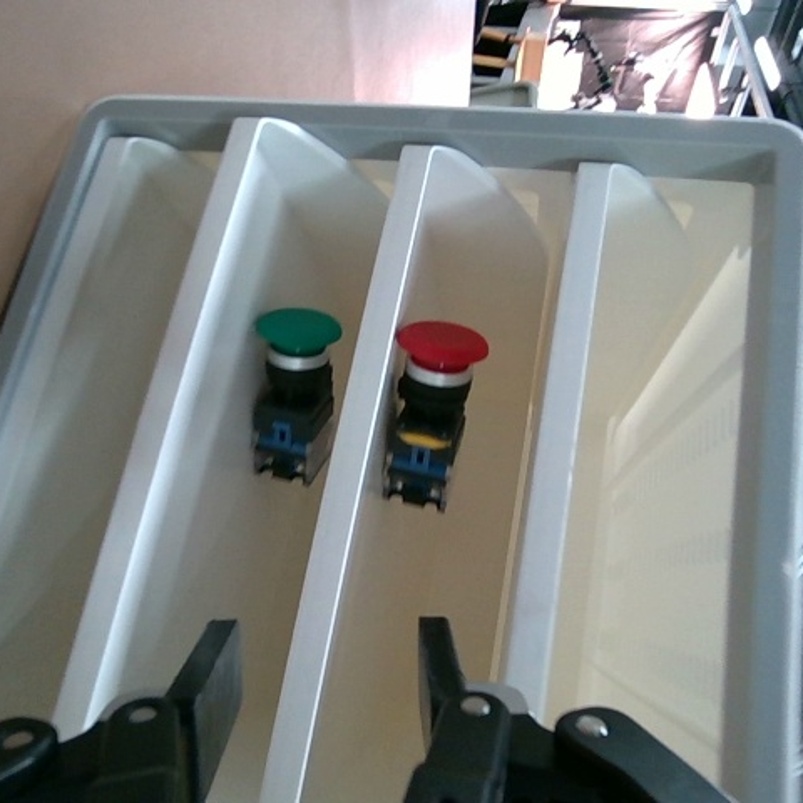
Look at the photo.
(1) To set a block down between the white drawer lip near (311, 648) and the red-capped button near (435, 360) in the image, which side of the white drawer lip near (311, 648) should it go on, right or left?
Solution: Right.
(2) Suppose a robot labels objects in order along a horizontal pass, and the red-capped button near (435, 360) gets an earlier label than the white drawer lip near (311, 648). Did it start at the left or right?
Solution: Right.
